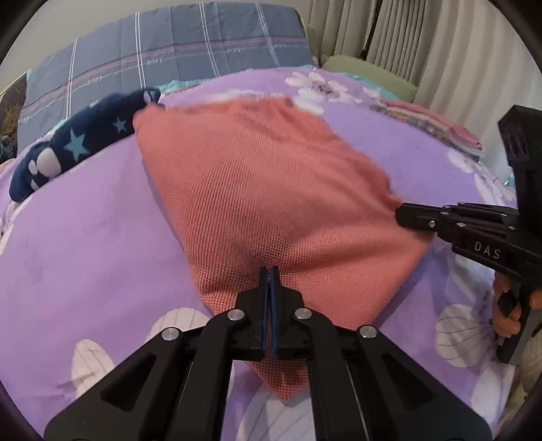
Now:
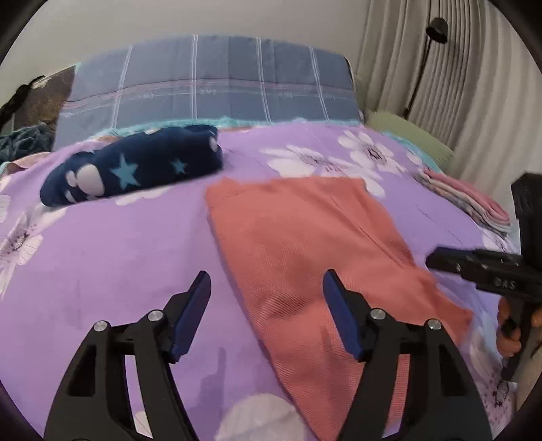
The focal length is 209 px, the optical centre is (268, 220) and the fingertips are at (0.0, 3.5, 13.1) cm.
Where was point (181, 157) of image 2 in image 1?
[120, 115]
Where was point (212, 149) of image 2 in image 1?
[146, 102]
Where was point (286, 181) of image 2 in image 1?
[209, 104]
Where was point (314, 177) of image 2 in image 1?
[238, 100]
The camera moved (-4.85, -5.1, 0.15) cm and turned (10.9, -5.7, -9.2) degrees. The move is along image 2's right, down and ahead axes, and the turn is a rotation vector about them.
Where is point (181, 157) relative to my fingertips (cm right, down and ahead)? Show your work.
Same point in image 1: (120, 115)
Lens distortion: too large to triangulate
Estimated depth ≈ 27.7 cm
Right of the camera ≈ -12.8 cm
Down from the camera ≈ -9.2 cm
From the fingertips = (right, down, depth) − fingertips = (-12.8, -9.2, 27.7) − (0.0, 3.5, 13.1) = (-12.8, -12.7, 14.6) cm
Would closing now pinch that exact spot? no
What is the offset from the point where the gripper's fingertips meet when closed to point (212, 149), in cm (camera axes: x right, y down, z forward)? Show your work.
Same point in image 1: (146, 102)
Lens distortion: too large to triangulate
Estimated depth ≈ 28.5 cm
Right of the camera ≈ -8.2 cm
Down from the camera ≈ -10.3 cm
From the fingertips = (right, down, depth) − fingertips = (-8.2, -10.3, 28.5) − (0.0, 3.5, 13.1) = (-8.2, -13.8, 15.4) cm
Would closing now pinch that exact spot? no
